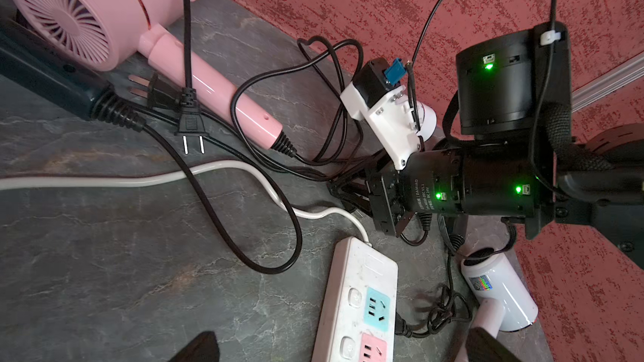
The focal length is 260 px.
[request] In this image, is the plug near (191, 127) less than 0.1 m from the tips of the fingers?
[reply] no
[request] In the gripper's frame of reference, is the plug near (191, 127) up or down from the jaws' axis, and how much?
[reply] 0.038 m up
